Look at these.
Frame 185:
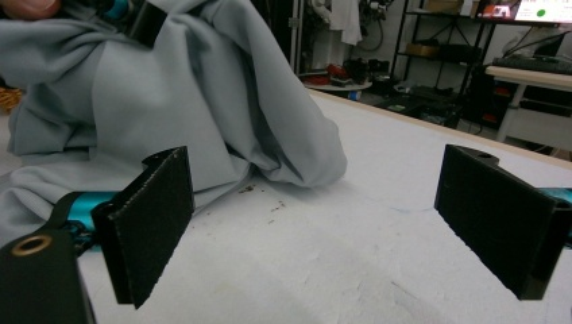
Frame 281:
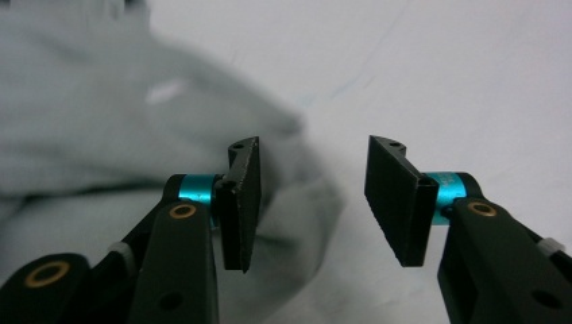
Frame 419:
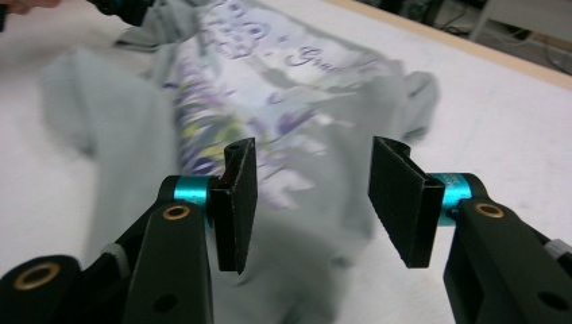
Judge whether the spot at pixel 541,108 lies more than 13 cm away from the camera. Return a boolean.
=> True
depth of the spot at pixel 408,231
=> 7.9 cm.
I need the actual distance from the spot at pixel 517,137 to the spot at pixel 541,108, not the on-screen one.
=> 6.5 cm.
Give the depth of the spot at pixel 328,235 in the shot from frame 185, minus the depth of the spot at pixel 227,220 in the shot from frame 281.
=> 12.1 cm.
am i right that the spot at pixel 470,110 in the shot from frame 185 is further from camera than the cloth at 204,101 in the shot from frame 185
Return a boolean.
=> True
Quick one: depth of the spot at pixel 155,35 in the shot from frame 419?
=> 31.2 cm.
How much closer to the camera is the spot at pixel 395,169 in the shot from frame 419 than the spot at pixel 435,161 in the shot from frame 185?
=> 21.4 cm.
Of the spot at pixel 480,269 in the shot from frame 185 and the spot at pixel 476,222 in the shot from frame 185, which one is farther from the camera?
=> The spot at pixel 480,269 in the shot from frame 185.
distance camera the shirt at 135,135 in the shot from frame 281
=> 16.1 cm.
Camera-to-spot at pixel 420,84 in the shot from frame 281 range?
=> 16.2 cm.
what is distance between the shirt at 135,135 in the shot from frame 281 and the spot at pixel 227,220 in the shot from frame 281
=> 11.4 cm.
